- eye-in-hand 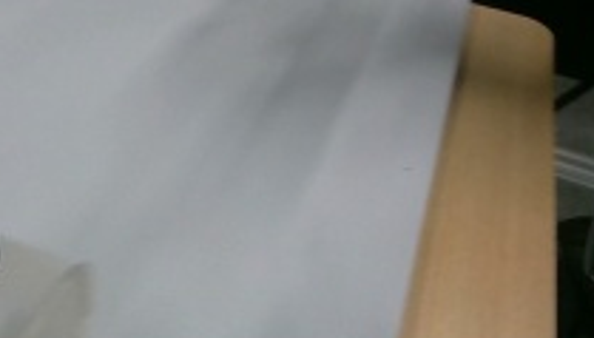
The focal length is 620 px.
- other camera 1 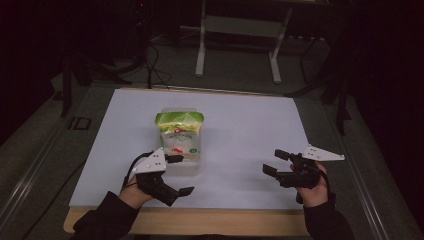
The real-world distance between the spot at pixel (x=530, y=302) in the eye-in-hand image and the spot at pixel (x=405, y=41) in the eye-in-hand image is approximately 19.8 cm.
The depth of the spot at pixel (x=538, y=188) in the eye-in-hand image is 36.8 cm.
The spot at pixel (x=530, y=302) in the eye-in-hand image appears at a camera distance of 30.7 cm.
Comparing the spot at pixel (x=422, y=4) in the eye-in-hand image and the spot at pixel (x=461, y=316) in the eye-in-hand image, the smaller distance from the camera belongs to the spot at pixel (x=461, y=316) in the eye-in-hand image.
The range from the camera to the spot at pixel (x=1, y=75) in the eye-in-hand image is 34.1 cm.
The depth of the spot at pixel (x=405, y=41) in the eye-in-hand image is 43.1 cm.
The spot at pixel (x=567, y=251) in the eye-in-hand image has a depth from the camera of 35.0 cm.
